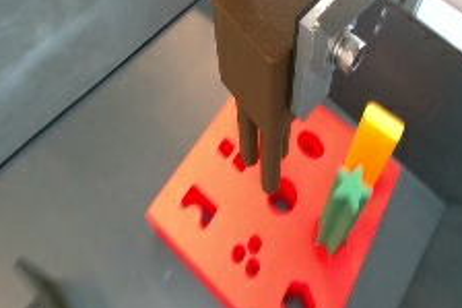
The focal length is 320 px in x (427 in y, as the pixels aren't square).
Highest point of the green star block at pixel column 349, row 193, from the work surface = 5.9 in
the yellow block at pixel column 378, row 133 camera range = 12.9 in
